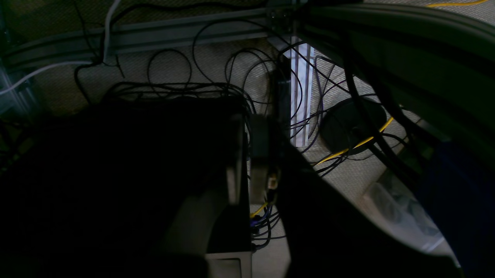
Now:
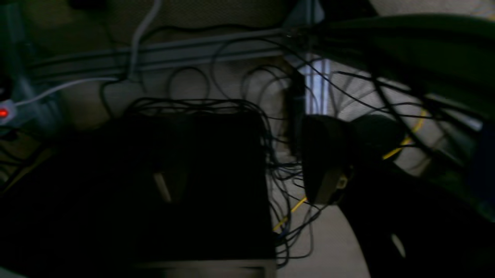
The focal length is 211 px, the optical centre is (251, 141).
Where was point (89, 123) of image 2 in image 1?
[68, 109]
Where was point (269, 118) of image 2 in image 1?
[254, 102]
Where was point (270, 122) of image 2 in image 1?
[255, 106]
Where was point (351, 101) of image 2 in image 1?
[334, 86]
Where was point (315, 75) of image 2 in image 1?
[300, 59]
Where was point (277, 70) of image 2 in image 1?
[262, 52]
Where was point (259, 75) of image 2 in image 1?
[244, 57]
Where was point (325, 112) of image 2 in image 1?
[309, 95]
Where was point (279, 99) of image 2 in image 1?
[264, 82]
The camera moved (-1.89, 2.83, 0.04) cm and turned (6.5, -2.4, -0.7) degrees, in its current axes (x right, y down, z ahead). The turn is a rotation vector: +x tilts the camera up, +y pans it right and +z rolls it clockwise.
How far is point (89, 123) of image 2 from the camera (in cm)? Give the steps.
Match in image 1: (68, 109)
Lens distortion: small
With the camera's turn undone = (68, 109) rotated by (-6.5, 2.4, 0.7) degrees = (85, 132)
Parallax in y = 132 - 123 = 9 px, too small to triangulate
Depth by eye ~ 71.3 cm
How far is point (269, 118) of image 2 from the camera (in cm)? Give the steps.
Match in image 1: (254, 102)
Lens distortion: small
With the camera's turn undone = (254, 102) rotated by (-6.5, 2.4, 0.7) degrees = (263, 126)
Parallax in y = 126 - 118 = 8 px, too small to triangulate
Depth by eye ~ 70.4 cm
